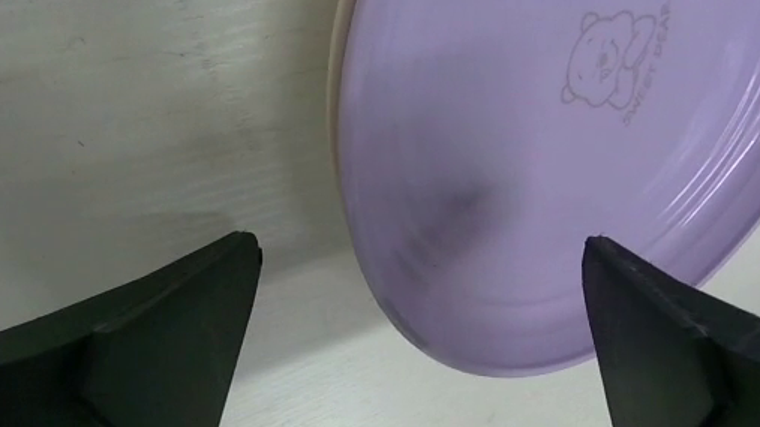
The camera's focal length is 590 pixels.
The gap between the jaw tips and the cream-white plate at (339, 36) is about 2.2 inches.
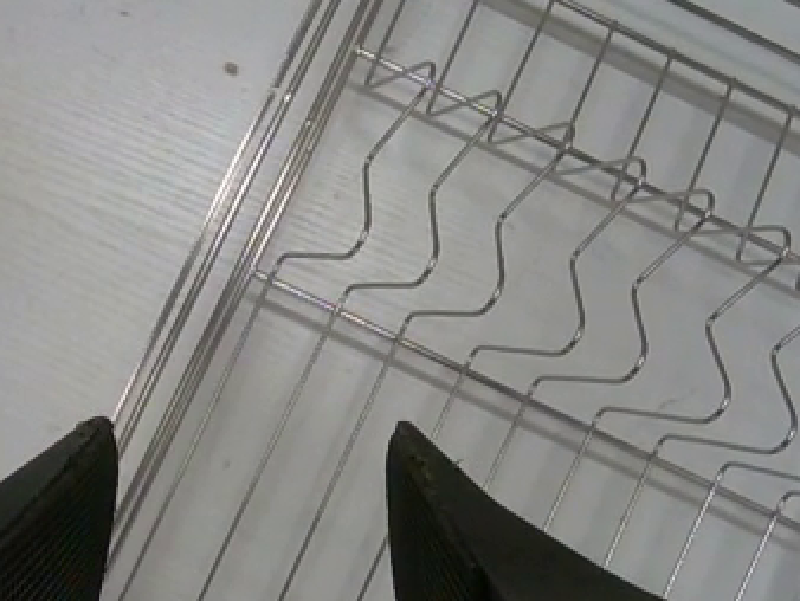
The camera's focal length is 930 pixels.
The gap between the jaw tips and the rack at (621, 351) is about 12.3 inches.
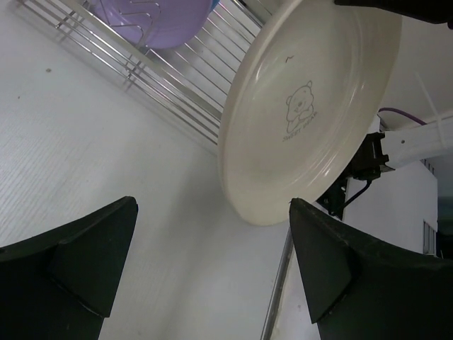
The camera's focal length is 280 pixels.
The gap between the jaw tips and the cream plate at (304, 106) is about 5.0 inches.
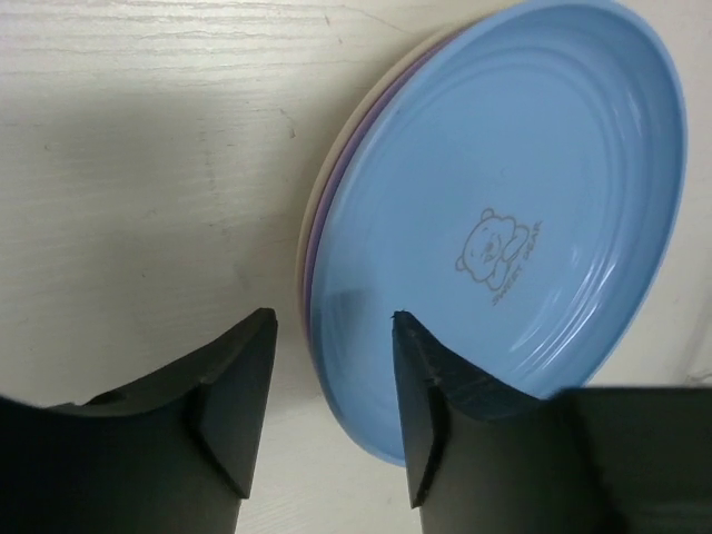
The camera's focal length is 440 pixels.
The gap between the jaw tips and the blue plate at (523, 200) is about 4.2 inches.
